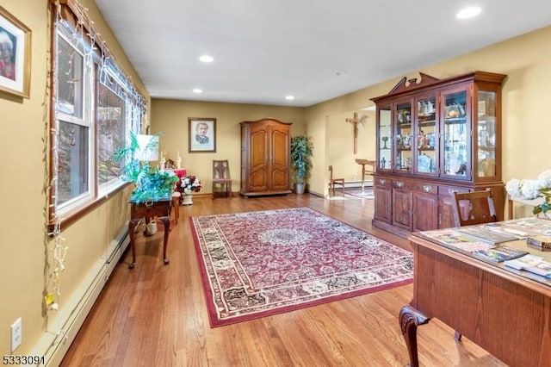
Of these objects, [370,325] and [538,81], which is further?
[538,81]

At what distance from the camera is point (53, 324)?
1688 mm

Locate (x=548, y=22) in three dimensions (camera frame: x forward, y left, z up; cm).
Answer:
(285, -266, 156)

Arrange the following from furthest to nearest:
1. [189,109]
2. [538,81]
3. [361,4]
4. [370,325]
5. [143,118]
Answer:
[189,109], [143,118], [538,81], [361,4], [370,325]

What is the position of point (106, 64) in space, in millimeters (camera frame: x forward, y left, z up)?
(2842, 1640, 1156)

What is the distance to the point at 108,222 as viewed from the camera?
2.98m

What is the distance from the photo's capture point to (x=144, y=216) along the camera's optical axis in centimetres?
312

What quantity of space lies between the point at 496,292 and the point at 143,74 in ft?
17.2

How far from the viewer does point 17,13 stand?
1.31 m

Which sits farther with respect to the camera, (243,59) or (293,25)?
(243,59)

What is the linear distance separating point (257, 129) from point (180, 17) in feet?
15.5

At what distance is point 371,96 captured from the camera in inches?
221

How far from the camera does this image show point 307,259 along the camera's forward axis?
324 cm

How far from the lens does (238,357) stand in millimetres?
1723

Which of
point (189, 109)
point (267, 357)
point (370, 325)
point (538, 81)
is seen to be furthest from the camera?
point (189, 109)

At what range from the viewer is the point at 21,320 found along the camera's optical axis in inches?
53.9

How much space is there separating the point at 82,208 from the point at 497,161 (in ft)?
13.9

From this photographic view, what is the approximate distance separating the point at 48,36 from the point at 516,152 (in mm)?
4302

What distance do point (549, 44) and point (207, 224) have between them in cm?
475

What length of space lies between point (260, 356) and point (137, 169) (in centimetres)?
267

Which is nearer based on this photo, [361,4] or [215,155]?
[361,4]

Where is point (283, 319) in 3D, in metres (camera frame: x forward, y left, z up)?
(2.12, -0.06, -0.98)

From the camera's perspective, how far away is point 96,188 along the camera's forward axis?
2.68 meters
